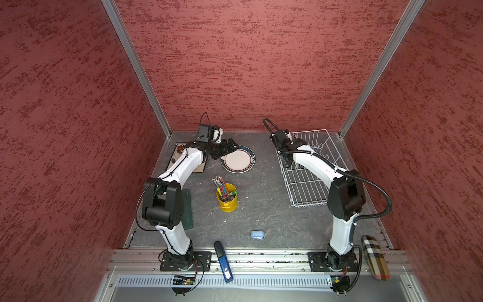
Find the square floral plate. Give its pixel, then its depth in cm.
(201, 167), 102.5 cm
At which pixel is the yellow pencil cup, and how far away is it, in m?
(228, 202), 0.803 m
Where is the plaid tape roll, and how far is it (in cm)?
(377, 260), 73.1 cm
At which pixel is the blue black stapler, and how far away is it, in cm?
(218, 244), 74.6 cm
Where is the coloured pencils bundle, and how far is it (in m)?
(220, 183), 0.804 m
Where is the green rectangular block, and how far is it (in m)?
(187, 223), 0.839 m
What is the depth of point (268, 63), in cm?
90.6
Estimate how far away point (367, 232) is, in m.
0.839
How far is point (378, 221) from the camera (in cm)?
91.8
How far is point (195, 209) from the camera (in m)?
0.901
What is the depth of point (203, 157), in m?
0.667
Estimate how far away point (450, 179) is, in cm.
60.7
